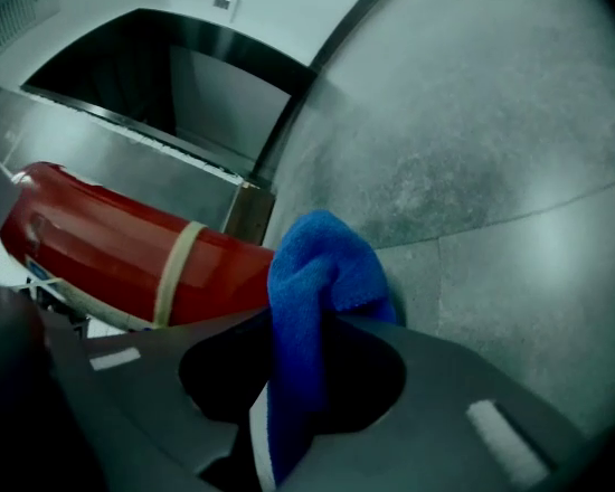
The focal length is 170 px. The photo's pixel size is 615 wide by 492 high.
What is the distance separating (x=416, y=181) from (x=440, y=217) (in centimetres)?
4.6

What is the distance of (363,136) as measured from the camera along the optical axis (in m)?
0.24

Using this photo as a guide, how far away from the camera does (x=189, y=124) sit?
2.94 metres

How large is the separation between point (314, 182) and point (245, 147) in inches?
163.28

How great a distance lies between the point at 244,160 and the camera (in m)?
3.91

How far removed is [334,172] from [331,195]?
0.05 meters

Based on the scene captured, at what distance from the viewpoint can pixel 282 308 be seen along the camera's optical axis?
8.9 centimetres

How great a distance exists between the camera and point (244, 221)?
22.83 inches

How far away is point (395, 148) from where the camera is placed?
0.563 feet

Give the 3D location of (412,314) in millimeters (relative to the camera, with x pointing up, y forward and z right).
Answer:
(-53, 115, 78)

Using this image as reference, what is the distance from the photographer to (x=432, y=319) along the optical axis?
100 mm

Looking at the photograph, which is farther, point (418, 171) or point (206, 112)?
point (206, 112)

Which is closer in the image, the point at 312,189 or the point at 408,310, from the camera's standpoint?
the point at 408,310

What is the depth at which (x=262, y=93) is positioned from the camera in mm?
2133

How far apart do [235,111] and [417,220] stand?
3.86 meters

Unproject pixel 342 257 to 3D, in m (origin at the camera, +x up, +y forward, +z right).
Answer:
(-0.007, 0.099, 0.021)

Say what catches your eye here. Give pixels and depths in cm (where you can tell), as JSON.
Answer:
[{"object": "blue cloth", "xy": [318, 283], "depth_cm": 9.0}, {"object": "red fire extinguisher", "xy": [132, 253]}]

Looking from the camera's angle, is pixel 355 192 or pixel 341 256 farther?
pixel 355 192
